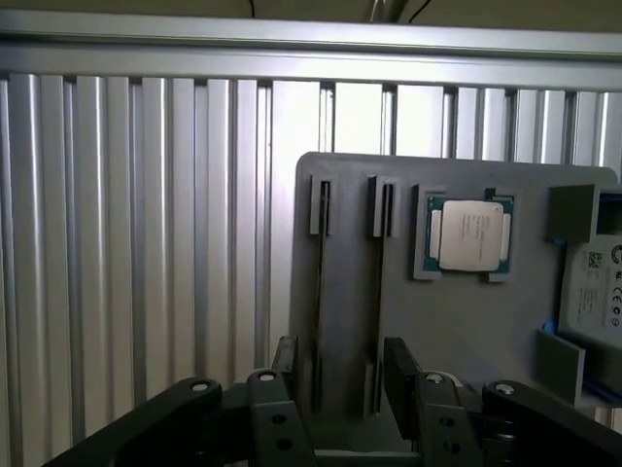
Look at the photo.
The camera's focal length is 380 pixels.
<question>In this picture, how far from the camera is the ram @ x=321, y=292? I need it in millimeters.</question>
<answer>238 millimeters from the camera.</answer>
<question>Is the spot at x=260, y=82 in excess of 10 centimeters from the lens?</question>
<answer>Yes.</answer>
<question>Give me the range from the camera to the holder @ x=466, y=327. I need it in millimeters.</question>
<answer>Its depth is about 246 millimeters.</answer>
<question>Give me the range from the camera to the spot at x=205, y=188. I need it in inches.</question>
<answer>I'd say 9.6 inches.</answer>
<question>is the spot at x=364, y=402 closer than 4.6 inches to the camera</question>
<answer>No.</answer>
